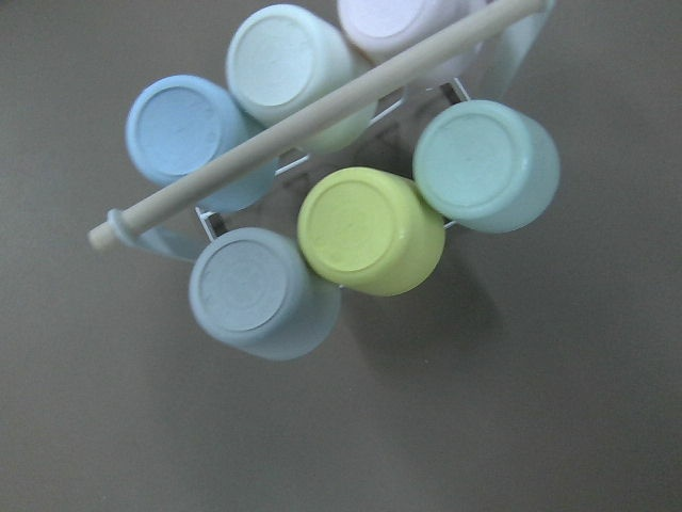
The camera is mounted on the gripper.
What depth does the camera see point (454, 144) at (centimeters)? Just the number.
24.0

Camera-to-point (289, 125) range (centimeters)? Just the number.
22.8

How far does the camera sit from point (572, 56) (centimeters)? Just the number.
39.5

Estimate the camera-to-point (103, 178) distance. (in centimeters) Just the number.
42.1

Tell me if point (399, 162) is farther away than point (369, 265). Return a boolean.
true

